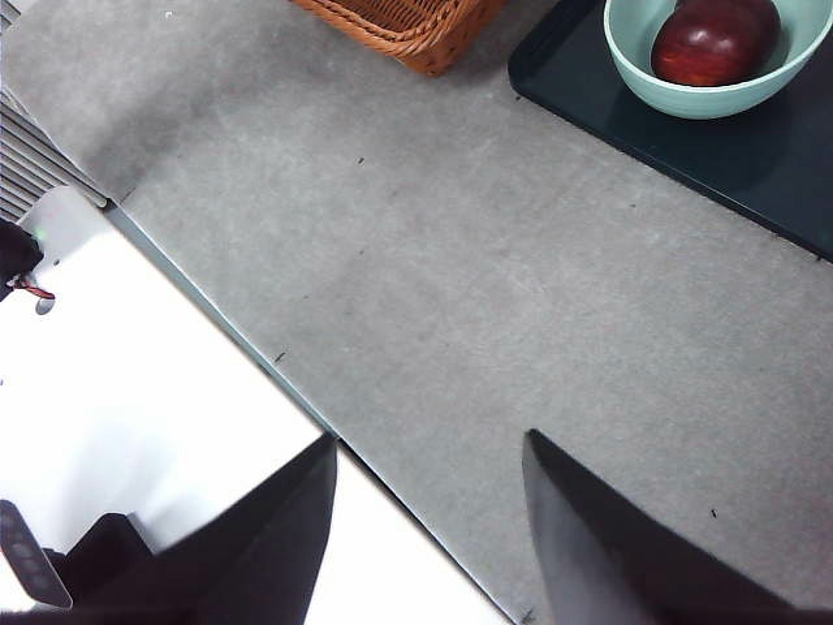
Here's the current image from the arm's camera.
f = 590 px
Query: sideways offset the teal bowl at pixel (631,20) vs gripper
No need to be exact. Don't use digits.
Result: right by thirteen centimetres
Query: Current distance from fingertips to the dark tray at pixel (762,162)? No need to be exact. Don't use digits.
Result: thirty-two centimetres
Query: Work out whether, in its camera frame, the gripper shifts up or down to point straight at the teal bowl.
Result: up
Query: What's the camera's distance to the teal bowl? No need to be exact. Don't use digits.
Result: thirty-seven centimetres
